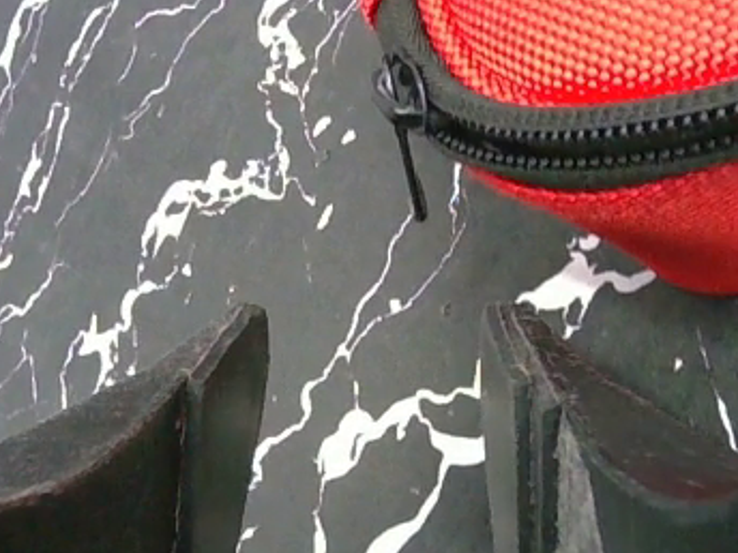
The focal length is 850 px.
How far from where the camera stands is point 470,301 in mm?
207

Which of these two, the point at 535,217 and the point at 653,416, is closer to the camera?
the point at 653,416

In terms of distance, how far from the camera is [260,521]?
235 mm

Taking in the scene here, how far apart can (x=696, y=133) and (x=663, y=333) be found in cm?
9.6

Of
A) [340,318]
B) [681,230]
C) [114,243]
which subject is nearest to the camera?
[681,230]

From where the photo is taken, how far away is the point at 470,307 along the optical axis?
20.7cm

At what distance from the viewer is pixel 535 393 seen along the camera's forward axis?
0.328 ft

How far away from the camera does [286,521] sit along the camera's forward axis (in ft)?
0.752

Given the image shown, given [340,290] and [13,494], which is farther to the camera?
[340,290]

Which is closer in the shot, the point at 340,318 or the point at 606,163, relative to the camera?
the point at 606,163

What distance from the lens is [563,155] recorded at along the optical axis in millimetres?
101

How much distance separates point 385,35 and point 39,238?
24.0 cm

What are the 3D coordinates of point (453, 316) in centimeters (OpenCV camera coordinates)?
(2.1, 1.0, 21.0)

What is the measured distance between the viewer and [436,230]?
0.217m

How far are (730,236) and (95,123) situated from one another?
0.836 ft

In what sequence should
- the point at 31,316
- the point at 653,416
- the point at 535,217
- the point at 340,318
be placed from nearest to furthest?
the point at 653,416 < the point at 535,217 < the point at 340,318 < the point at 31,316

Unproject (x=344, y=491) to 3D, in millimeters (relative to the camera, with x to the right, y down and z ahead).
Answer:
(-6, 55, 220)

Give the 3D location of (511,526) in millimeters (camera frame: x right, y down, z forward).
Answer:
(21, 36, 123)

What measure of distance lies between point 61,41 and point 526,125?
298 mm

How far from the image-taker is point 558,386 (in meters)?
0.100

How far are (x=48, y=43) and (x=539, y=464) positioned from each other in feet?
1.051

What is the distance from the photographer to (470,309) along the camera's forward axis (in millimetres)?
207

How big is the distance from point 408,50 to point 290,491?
0.481 feet
